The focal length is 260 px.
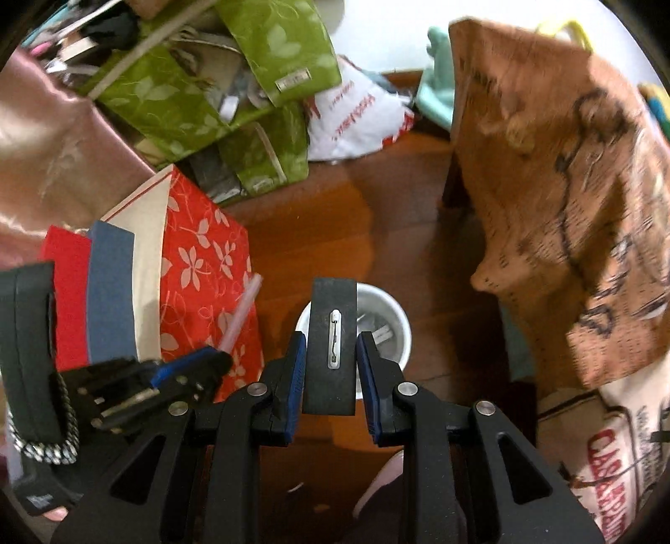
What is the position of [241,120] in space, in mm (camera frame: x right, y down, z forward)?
(-164, -302, 410)

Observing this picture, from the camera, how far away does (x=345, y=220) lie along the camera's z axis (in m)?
0.662

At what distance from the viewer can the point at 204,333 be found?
16.14 inches

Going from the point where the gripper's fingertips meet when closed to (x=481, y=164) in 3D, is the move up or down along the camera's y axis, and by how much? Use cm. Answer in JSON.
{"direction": "up", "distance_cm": 19.4}

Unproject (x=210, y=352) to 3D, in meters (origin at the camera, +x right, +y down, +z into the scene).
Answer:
(-0.085, 0.055, 0.168)

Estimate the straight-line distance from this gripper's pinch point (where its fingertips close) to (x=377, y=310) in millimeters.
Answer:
384

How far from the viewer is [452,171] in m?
0.472

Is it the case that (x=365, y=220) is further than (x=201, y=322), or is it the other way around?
(x=365, y=220)

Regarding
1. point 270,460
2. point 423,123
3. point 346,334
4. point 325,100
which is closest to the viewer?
point 346,334

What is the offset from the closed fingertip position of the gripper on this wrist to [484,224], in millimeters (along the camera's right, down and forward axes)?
(216, -109, 176)

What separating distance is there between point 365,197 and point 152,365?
0.638 meters

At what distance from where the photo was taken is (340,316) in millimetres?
130

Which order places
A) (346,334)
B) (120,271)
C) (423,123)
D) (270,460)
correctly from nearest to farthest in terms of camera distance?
1. (346,334)
2. (120,271)
3. (270,460)
4. (423,123)

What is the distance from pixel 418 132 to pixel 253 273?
67.1cm

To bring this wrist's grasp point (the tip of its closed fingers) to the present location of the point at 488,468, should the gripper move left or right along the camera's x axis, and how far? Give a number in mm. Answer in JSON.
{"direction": "right", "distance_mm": 40}

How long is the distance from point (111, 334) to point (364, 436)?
1.767ft

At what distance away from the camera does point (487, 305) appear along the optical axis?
517 mm

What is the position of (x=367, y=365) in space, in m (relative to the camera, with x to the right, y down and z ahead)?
(0.016, 0.034, 0.096)

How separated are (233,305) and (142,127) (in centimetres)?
42.9

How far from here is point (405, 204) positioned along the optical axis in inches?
25.05

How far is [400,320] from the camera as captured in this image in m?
0.386

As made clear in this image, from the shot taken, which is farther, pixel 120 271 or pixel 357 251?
pixel 357 251

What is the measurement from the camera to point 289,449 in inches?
20.70

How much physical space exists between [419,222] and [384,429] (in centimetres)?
61.6

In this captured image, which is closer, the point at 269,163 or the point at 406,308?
the point at 406,308

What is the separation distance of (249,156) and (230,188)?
17.3 cm

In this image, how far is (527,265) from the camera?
0.185 metres
